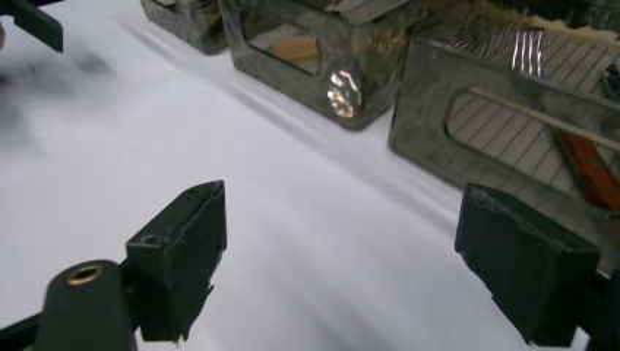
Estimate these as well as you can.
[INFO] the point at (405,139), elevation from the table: 17 mm
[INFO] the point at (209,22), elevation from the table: 30 mm
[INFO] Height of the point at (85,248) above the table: 0 mm
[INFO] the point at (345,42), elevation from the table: 63 mm
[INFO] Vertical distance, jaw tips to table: 58 mm
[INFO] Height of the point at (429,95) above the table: 51 mm
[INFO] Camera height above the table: 148 mm
